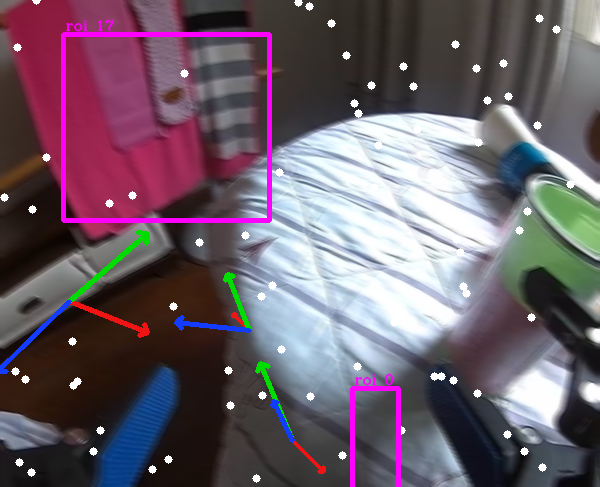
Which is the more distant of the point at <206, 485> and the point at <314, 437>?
point at <206, 485>
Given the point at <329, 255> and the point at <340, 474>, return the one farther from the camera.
point at <329, 255>
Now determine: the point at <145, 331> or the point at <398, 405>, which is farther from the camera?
point at <145, 331>
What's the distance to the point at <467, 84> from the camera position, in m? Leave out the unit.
0.851
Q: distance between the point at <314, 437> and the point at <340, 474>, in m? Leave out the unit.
0.029
